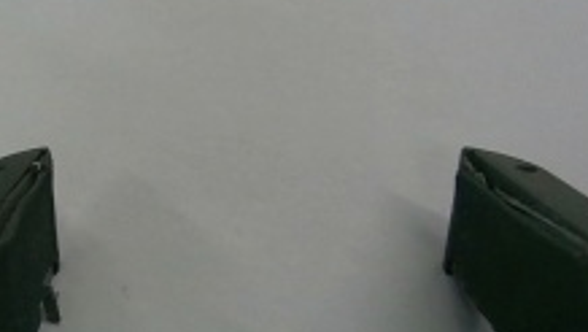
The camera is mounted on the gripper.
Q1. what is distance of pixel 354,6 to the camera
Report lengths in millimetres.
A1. I'd estimate 141 millimetres.

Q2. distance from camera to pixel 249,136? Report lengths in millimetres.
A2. That's 120 millimetres.

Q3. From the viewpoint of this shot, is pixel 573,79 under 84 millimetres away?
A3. no

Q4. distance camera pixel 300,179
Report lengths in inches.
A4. Depth: 4.6 inches.

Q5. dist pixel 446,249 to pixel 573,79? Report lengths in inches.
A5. Approximately 2.1 inches.

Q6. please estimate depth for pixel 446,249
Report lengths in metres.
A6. It's roughly 0.112 metres from the lens.

